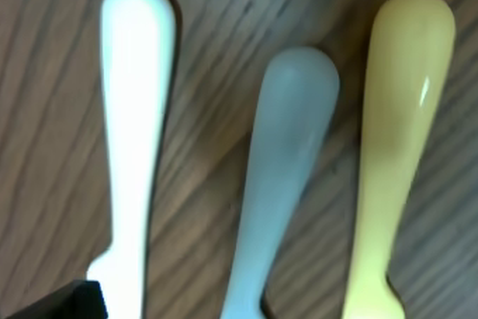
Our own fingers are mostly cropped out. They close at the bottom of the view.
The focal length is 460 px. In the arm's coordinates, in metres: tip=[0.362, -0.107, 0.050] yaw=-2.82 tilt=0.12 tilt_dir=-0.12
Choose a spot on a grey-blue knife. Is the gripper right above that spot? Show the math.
Grey-blue knife: pixel (287, 172)
Going straight down, the gripper lands at: (314, 181)
Error right in the image ≈ -0.008 m
Error up in the image ≈ 0.004 m
Image right, in the arm's axes = (cos(yaw), sin(yaw)) = (cos(-2.82), sin(-2.82)) = (-0.949, -0.316)
Image up, in the arm's axes = (-sin(yaw), cos(yaw)) = (0.316, -0.949)
Move = error right · image right + error up · image up = -0.008 · (-0.949, -0.316) + 0.004 · (0.316, -0.949) = (0.009, -0.001) m
New position = tip + move = (0.362, -0.107) + (0.009, -0.001) = (0.371, -0.108) m
Distance to move = √(0.009² + (-0.001)²) = 0.009 m
Lined up (within 0.02 m)? 0.009 < 0.02, so yes
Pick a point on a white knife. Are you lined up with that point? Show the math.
White knife: pixel (137, 100)
Going straight down, the gripper lands at: (314, 181)
Error right in the image ≈ -0.056 m
Error up in the image ≈ 0.026 m
Image right, in the arm's axes = (cos(yaw), sin(yaw)) = (cos(-2.82), sin(-2.82)) = (-0.949, -0.316)
Image up, in the arm's axes = (-sin(yaw), cos(yaw)) = (0.316, -0.949)
Move = error right · image right + error up · image up = -0.056 · (-0.949, -0.316) + 0.026 · (0.316, -0.949) = (0.061, -0.007) m
New position = tip + move = (0.362, -0.107) + (0.061, -0.007) = (0.423, -0.114) m
Distance to move = √(0.061² + (-0.007)²) = 0.061 m
Lined up (within 0.02 m)? 0.061 ≥ 0.02, so no
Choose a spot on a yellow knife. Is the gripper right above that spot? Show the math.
Yellow knife: pixel (404, 142)
Going straight down, the gripper lands at: (314, 181)
Error right in the image ≈ 0.027 m
Error up in the image ≈ 0.017 m
Image right, in the arm's axes = (cos(yaw), sin(yaw)) = (cos(-2.82), sin(-2.82)) = (-0.949, -0.316)
Image up, in the arm's axes = (-sin(yaw), cos(yaw)) = (0.316, -0.949)
Move = error right · image right + error up · image up = 0.027 · (-0.949, -0.316) + 0.017 · (0.316, -0.949) = (-0.020, -0.025) m
New position = tip + move = (0.362, -0.107) + (-0.020, -0.025) = (0.342, -0.132) m
Distance to move = √((-0.020)² + (-0.025)²) = 0.032 m
Lined up (within 0.02 m)? 0.032 ≥ 0.02, so no
